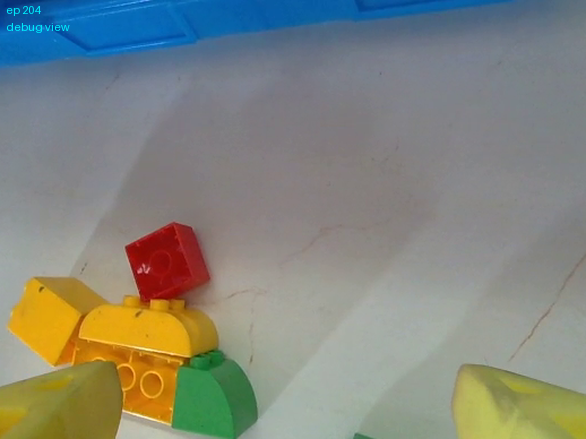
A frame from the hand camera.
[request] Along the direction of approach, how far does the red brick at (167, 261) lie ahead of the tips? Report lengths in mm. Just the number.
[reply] 124
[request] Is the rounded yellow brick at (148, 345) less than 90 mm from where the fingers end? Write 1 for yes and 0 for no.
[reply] 0
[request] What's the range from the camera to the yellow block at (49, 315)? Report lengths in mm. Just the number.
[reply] 230
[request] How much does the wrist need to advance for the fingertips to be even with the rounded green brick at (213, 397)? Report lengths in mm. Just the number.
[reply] 75
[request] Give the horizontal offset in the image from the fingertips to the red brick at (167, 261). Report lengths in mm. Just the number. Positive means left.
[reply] +60
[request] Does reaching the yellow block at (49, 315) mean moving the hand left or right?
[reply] left
